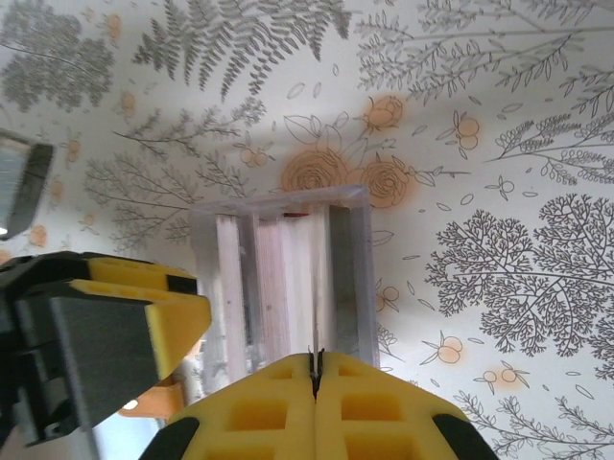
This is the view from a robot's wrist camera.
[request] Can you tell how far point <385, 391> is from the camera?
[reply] 7.1 centimeters.
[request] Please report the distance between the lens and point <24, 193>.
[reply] 16.0 centimeters.
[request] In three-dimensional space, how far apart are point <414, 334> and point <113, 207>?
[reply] 22.7 centimeters.
